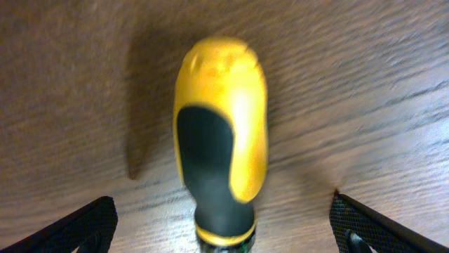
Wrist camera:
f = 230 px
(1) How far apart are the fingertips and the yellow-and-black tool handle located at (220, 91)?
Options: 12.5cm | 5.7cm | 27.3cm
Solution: 5.7cm
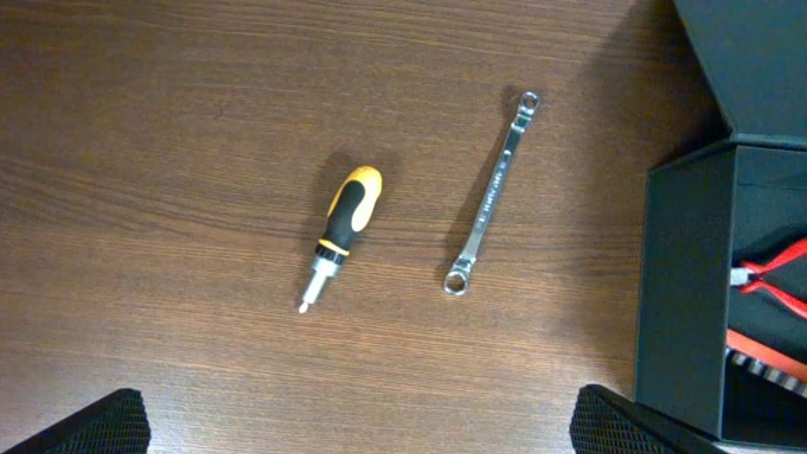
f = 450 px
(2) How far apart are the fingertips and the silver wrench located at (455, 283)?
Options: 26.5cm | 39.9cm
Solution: 26.5cm
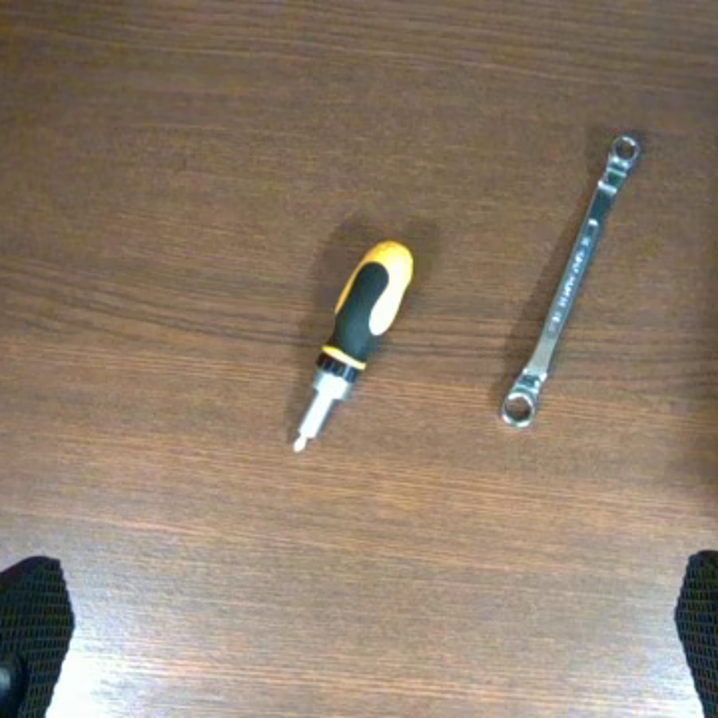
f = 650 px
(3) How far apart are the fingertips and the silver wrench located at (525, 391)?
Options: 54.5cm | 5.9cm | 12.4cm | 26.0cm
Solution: 26.0cm
